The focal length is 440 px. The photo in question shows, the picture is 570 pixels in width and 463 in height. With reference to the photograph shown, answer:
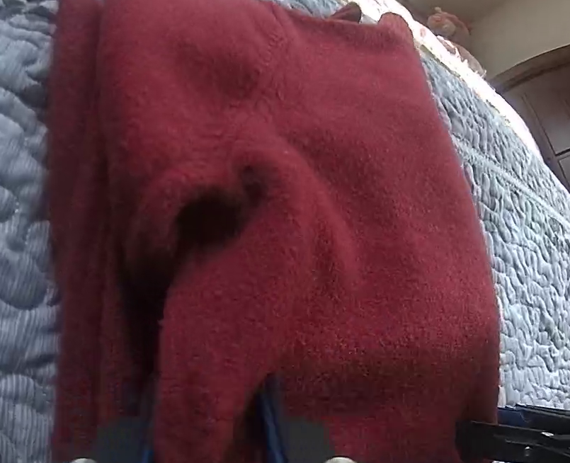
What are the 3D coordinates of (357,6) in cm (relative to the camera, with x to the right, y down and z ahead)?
(6.7, -19.0, 33.1)

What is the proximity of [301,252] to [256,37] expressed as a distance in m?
0.125

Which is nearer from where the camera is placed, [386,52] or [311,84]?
[311,84]

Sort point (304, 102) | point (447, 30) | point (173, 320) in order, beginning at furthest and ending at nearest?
point (447, 30) > point (304, 102) > point (173, 320)

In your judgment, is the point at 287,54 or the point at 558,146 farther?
the point at 558,146

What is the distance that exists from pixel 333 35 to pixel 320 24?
1.1 centimetres

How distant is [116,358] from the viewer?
0.116 metres

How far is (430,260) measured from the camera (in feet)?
0.595

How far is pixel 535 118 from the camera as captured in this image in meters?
1.489

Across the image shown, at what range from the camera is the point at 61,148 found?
0.152 metres

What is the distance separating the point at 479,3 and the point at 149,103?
2264 mm

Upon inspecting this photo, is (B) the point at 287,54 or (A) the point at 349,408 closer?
(A) the point at 349,408

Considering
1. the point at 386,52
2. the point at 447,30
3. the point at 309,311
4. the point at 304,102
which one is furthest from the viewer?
the point at 447,30

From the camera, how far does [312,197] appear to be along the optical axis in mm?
148

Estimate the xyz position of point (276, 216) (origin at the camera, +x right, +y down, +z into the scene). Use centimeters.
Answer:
(-0.2, -0.4, 12.8)

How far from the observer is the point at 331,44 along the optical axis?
251mm

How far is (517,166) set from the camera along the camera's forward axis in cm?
47.4

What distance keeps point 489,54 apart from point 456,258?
6.662ft

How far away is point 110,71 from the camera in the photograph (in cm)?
14.9

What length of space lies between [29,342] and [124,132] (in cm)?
7.6

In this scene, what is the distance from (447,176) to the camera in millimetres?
223

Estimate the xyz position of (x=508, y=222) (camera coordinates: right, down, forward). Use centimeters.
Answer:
(24.0, -1.5, 42.1)

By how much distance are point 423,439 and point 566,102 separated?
1.766 metres
